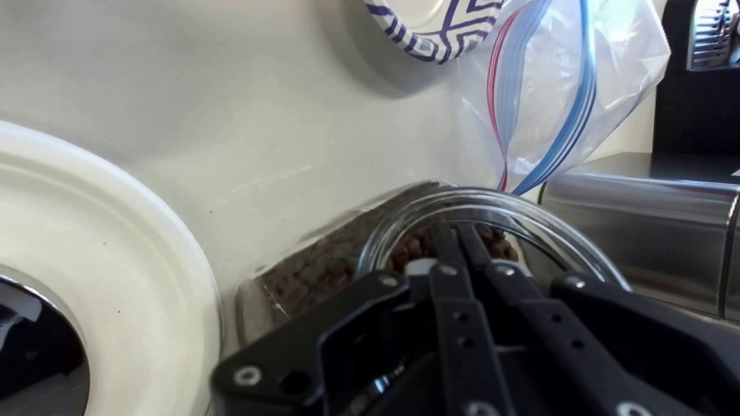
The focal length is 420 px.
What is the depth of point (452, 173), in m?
0.365
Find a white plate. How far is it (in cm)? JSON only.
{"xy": [96, 237], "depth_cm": 20.5}
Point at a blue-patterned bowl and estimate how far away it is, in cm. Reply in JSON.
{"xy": [435, 28], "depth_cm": 31.8}
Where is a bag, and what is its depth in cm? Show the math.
Position in the image: (569, 67)
Endpoints: (468, 121), (660, 23)
Size in the image = sqrt((660 - 468)^2 + (121 - 23)^2) = 216 px
Actual size: about 17.2 cm
Depth = focal length * actual size / size in the image = 420 * 17.2 / 216 = 33.4 cm
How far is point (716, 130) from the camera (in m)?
0.587
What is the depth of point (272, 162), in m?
0.260
